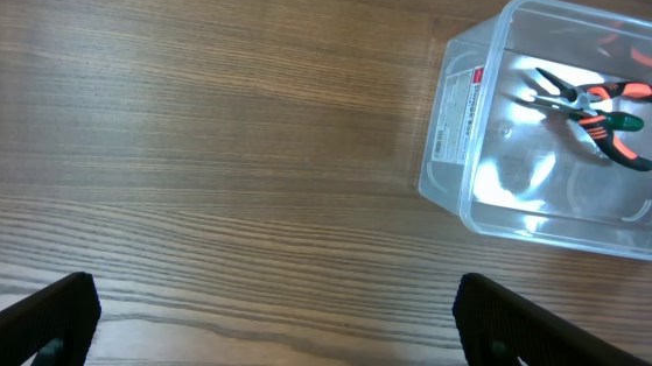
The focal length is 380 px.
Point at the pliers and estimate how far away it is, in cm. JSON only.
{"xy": [598, 121], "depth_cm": 38.4}
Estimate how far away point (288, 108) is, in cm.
36.4
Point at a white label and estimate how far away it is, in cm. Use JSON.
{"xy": [461, 91], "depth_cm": 32.8}
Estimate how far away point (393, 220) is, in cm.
38.7
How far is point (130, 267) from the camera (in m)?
0.36
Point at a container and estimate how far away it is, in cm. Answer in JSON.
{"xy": [518, 173], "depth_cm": 39.9}
